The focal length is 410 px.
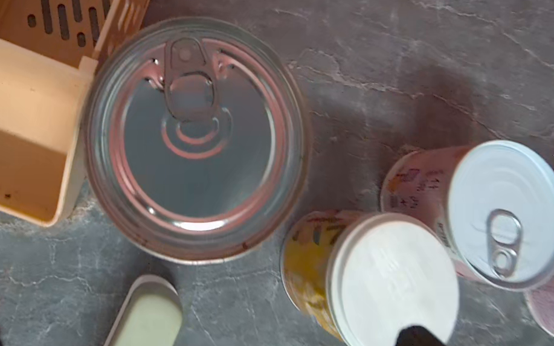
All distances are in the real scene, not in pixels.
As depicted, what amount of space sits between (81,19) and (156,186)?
0.154 m

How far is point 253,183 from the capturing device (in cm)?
15.6

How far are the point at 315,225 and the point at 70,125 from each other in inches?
6.01

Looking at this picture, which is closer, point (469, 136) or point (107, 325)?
point (107, 325)

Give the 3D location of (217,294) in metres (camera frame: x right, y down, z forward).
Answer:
(-0.039, 0.069, 0.257)

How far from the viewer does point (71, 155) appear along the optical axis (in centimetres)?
16.3

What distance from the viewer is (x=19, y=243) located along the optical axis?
8.54 inches

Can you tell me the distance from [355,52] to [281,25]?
0.057m

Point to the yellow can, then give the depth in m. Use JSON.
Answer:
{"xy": [376, 273], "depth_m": 0.209}

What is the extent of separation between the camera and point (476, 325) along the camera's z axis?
12.53 inches

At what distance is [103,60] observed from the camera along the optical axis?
16.6 centimetres

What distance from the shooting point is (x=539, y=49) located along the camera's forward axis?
1.159ft

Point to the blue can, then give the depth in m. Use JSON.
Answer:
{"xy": [192, 135], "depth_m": 0.149}

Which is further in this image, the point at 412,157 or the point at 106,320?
the point at 412,157

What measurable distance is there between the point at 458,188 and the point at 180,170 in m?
0.162

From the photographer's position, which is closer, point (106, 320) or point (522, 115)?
point (106, 320)

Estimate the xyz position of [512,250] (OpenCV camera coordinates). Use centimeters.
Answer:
(12.2, 3.7, 25.4)

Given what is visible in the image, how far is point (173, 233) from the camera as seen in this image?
145 mm

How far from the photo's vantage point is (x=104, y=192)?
137mm
